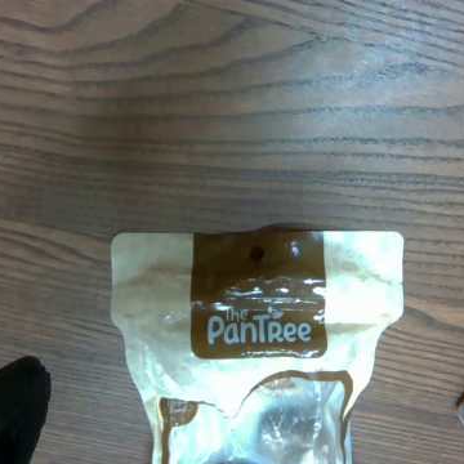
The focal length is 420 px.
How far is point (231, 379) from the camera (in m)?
0.224
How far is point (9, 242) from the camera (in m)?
0.227
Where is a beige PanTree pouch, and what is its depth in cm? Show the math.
Position in the image: (254, 311)
Endpoints: (125, 347), (375, 347)
Apparent size = 375 - 125 = 250 px
Real size ≈ 13.8 cm
Depth = focal length · real size / apparent size = 420 · 13.8 / 250 = 23.2 cm
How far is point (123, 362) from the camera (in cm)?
25.0
